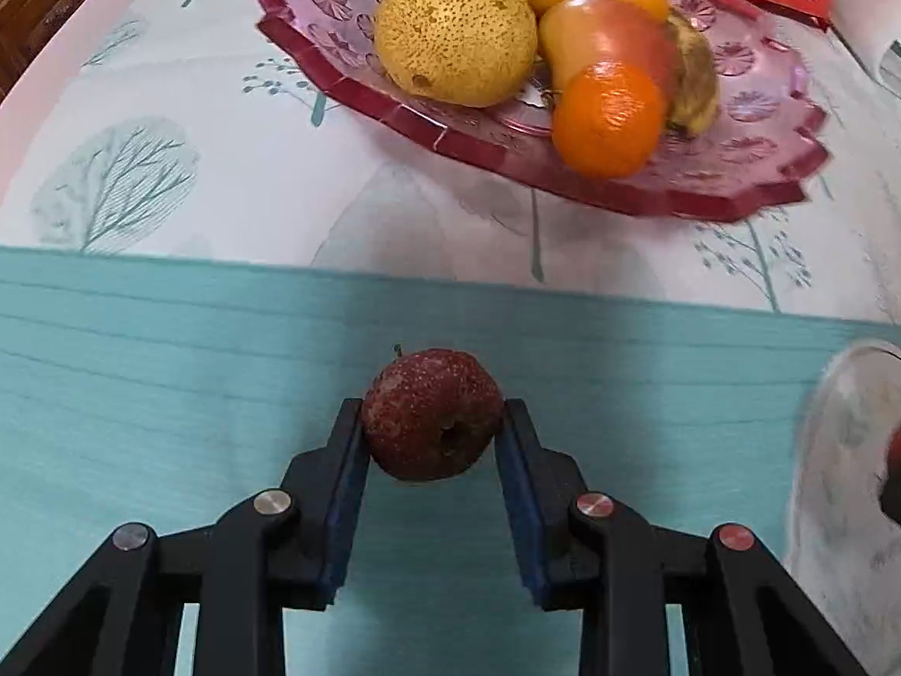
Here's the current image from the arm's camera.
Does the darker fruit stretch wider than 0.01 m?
Yes.

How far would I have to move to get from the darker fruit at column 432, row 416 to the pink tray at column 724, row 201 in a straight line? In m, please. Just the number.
0.103

